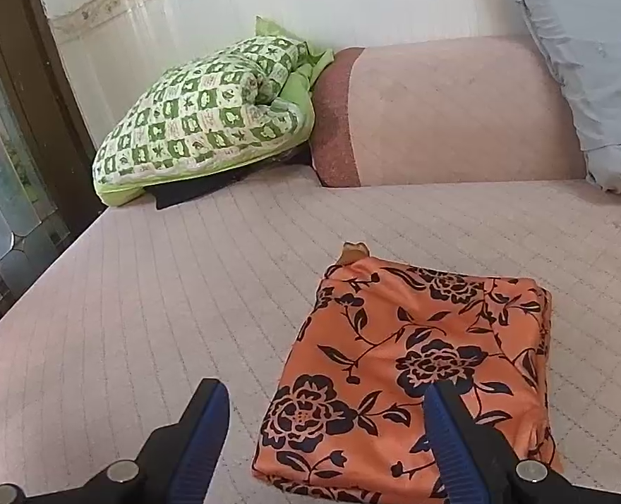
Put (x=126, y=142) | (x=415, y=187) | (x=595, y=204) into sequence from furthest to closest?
(x=126, y=142), (x=415, y=187), (x=595, y=204)

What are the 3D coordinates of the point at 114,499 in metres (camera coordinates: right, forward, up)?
(-0.038, 0.068, -0.047)

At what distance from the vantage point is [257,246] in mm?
667

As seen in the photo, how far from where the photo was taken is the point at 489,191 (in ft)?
2.15

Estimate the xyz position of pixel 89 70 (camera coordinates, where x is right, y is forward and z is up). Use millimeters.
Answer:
(-734, 1219, 607)

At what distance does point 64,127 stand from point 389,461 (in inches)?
53.26

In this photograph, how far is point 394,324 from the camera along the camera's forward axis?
0.39 metres

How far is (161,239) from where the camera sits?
763mm

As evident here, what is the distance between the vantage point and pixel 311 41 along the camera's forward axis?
986mm

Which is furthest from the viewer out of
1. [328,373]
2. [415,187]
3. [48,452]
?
[415,187]

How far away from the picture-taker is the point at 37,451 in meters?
0.39

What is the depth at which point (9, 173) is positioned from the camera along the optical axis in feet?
3.32

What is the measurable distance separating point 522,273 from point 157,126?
670mm

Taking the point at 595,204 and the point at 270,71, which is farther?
the point at 270,71

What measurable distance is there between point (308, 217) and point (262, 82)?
0.26 meters

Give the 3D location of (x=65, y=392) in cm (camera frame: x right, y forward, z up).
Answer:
(-31.4, 47.0, -17.5)

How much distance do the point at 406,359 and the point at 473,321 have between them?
2.73 inches

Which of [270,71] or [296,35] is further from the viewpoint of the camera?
[296,35]

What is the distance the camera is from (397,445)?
0.28m

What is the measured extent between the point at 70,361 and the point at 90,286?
0.19m

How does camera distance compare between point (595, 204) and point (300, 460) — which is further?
point (595, 204)

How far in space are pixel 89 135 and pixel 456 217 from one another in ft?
3.89

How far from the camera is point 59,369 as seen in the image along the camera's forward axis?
0.51 m
